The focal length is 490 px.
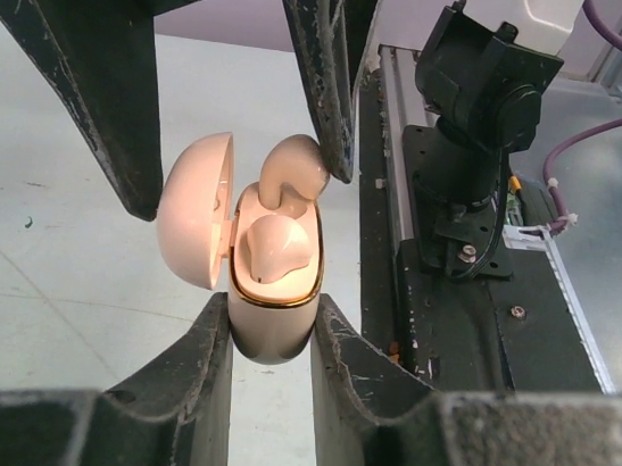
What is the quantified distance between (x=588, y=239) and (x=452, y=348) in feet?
0.624

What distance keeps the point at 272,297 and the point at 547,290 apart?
12.78 inches

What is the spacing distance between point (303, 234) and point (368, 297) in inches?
10.02

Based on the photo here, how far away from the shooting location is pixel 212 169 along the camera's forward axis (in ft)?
0.359

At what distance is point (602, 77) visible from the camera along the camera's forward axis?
66.7cm

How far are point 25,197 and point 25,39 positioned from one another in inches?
11.74

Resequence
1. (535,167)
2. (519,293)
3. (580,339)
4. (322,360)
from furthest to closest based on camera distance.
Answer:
(535,167) > (519,293) > (580,339) > (322,360)

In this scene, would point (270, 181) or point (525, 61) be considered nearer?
point (270, 181)

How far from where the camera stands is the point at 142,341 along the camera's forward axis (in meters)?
0.298

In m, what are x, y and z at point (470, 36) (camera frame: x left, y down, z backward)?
(-0.107, -0.132, -0.337)

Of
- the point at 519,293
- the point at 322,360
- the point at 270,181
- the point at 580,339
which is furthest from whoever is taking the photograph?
the point at 519,293

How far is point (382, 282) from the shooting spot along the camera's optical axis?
0.376 m

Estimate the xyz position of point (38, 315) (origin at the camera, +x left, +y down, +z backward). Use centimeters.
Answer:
(17.4, 5.3, -30.0)

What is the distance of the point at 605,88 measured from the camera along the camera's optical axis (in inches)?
26.11

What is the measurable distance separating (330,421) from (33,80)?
0.549 m

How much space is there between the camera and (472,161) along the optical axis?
38.3 cm

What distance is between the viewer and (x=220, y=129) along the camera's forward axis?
1.578 feet

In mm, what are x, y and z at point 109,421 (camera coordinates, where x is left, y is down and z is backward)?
(17, 16, -40)

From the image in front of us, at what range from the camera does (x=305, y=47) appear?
11.6 centimetres

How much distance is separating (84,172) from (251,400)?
252 mm

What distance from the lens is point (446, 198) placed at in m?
0.409

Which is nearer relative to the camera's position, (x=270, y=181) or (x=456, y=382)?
(x=270, y=181)

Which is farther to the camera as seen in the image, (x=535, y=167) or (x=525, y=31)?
(x=535, y=167)
